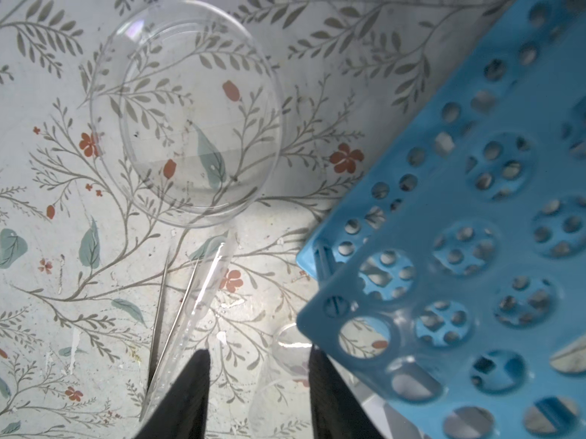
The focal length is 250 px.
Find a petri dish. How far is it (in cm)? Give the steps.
Position in the image: (186, 122)
Edge pixels: (114, 182), (259, 43)
Size in pixels = sqrt((259 - 114)^2 + (182 - 43)^2) = 201 px
True size: about 10.4 cm
Depth = focal length * true size / size in pixels = 250 * 10.4 / 201 = 12.9 cm
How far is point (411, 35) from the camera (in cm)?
10.7
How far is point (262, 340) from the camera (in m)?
0.158
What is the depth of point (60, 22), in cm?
12.6
